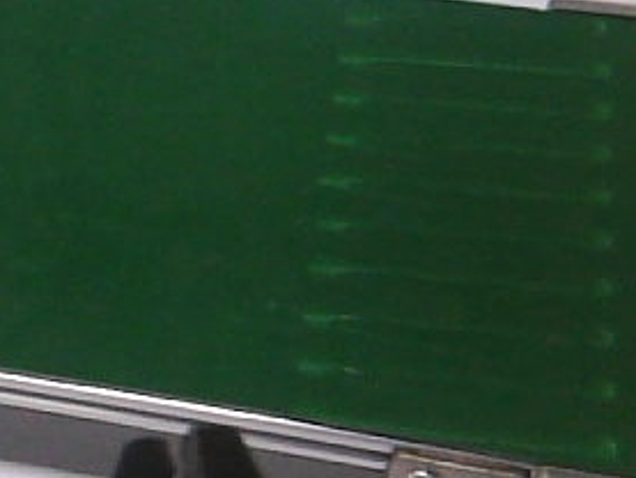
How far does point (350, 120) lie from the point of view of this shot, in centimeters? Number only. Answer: 33.8
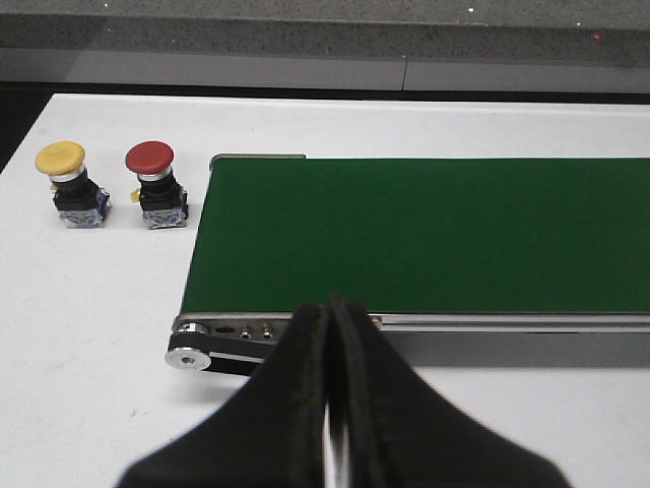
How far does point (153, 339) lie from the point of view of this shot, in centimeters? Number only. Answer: 38.4
